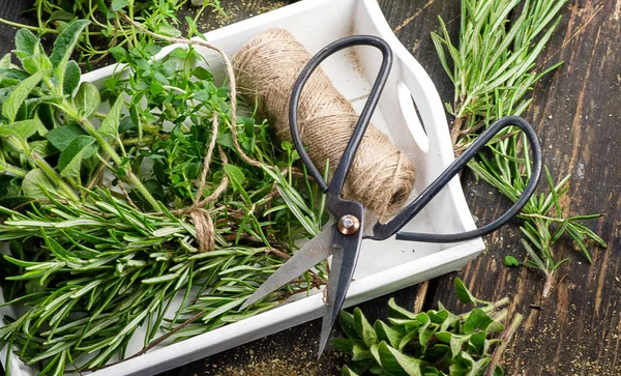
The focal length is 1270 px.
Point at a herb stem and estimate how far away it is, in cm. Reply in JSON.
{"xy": [112, 155], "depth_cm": 66.8}
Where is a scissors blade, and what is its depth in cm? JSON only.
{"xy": [339, 279], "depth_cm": 66.1}
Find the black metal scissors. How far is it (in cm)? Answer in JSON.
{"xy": [354, 212], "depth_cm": 66.6}
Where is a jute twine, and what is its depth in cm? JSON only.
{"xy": [323, 122], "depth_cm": 71.5}
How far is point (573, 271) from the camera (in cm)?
75.3
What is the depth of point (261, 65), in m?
0.727
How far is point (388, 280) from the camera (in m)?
0.687
